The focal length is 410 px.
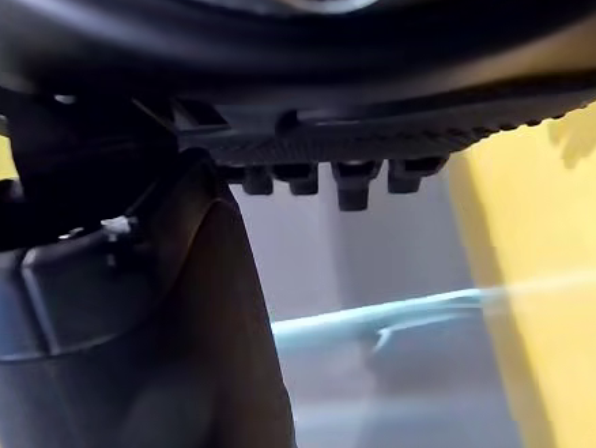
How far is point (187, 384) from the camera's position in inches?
2.45

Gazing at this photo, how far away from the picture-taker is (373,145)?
0.266 ft

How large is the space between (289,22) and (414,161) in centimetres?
4.8

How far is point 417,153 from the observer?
0.09 metres

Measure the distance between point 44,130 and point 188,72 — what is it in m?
0.03

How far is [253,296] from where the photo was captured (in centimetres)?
8.8

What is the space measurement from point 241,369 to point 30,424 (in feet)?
0.11

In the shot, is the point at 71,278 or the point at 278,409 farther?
the point at 278,409

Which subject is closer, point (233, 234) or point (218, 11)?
point (218, 11)

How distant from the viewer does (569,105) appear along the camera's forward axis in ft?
0.23

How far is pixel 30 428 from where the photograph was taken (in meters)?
0.06

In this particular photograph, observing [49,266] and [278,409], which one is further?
[278,409]

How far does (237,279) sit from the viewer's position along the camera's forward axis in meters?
0.08

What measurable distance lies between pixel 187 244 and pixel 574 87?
0.07 metres

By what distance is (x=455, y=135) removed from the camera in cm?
7.8

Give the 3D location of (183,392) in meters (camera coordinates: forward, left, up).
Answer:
(0.062, 0.018, -0.026)

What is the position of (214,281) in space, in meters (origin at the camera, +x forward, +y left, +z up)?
(0.070, 0.014, -0.010)

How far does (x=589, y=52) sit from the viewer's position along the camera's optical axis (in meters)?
0.06

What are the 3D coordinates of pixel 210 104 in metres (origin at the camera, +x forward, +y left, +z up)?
(0.064, 0.014, 0.019)
